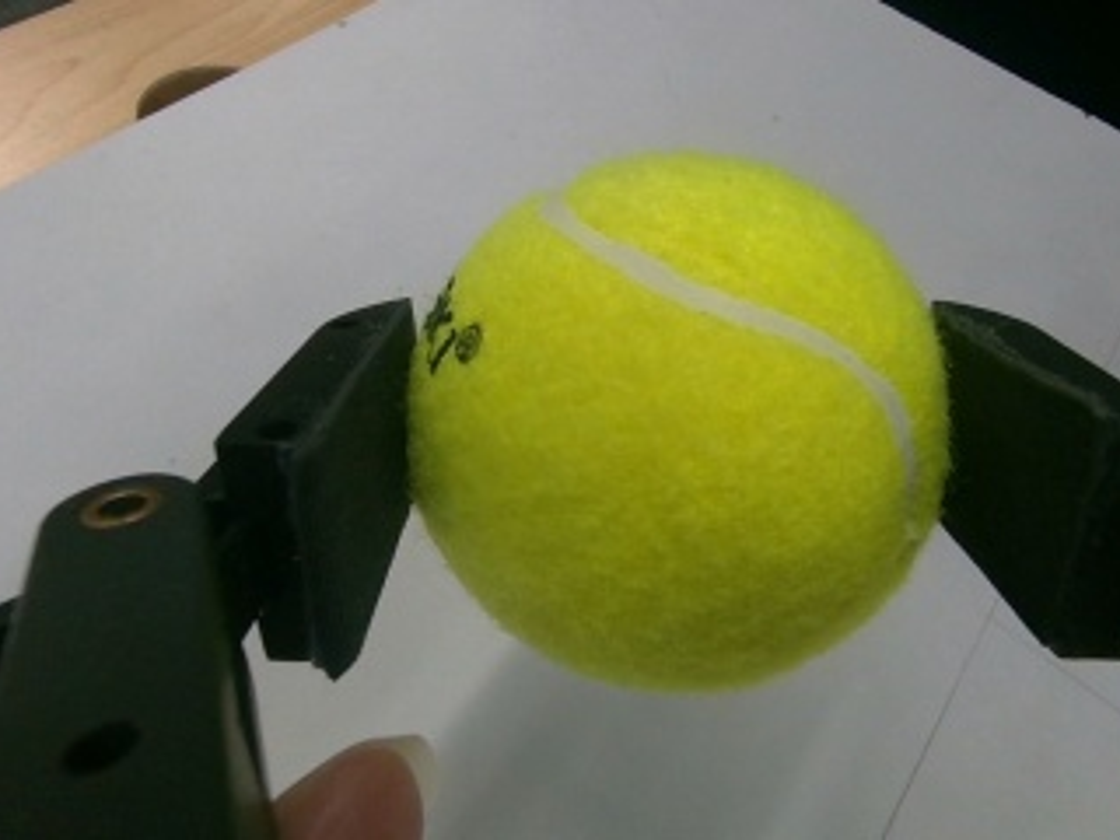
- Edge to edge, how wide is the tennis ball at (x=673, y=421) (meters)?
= 0.067
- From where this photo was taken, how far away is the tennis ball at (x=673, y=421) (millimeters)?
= 80
